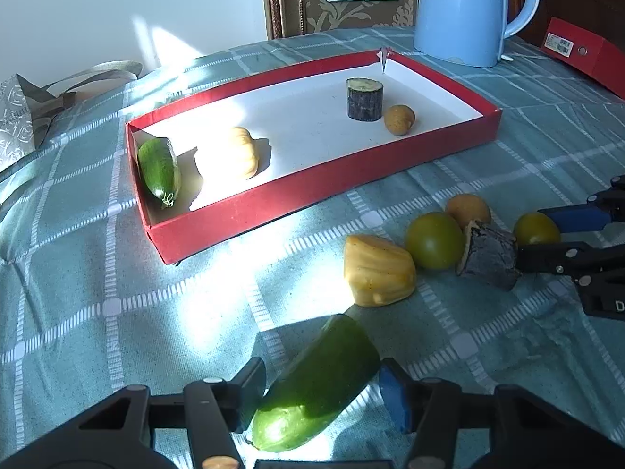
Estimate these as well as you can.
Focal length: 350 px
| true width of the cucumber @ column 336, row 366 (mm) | 28 |
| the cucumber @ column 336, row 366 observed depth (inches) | 5.5 |
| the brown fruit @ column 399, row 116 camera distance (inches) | 11.0 |
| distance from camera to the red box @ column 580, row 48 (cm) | 45.2 |
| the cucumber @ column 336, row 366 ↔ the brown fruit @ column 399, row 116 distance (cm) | 23.3 |
